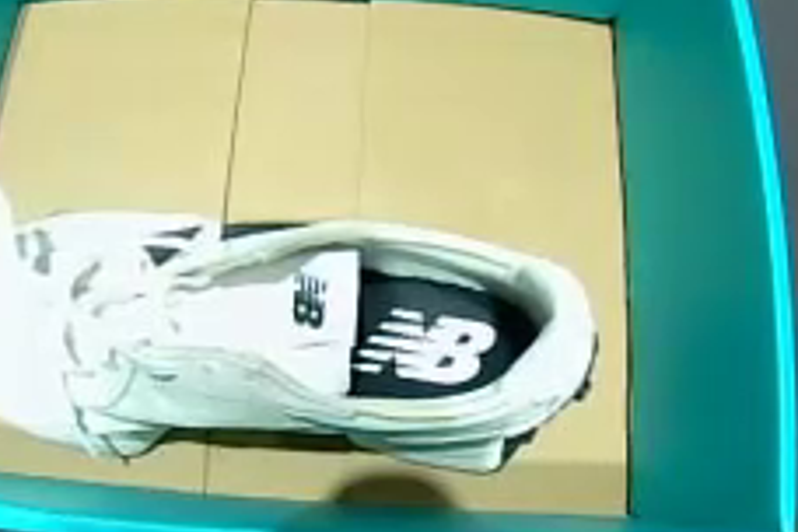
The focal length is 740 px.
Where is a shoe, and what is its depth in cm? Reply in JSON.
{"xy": [103, 330], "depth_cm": 25.9}
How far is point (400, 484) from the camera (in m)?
0.351
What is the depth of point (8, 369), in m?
0.272
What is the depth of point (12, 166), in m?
0.346
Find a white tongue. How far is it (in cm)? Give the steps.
Position in the image: (288, 316)
Opposite edges: (188, 309), (356, 323)
Size in pixels = √((356 - 188)² + (323 - 309)²) = 169 px
Actual size ≈ 6.1 cm
Depth = focal length × actual size / size in pixels = 740 × 6.1 / 169 = 26.7 cm
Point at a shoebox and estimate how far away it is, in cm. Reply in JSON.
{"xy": [243, 15], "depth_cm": 37.3}
